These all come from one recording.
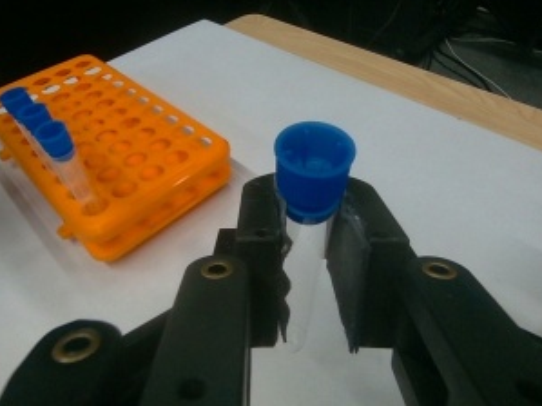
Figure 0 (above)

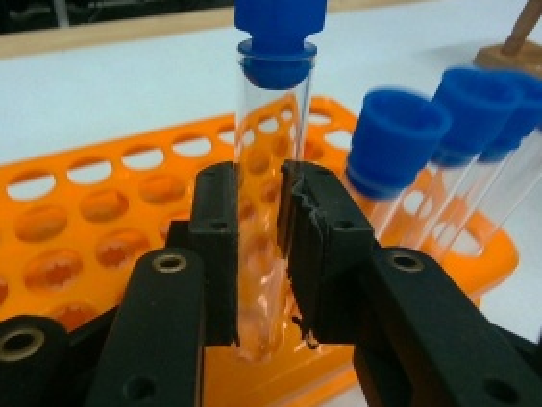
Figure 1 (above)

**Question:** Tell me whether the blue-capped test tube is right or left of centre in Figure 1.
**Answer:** right

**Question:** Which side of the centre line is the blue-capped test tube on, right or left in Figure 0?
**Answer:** left

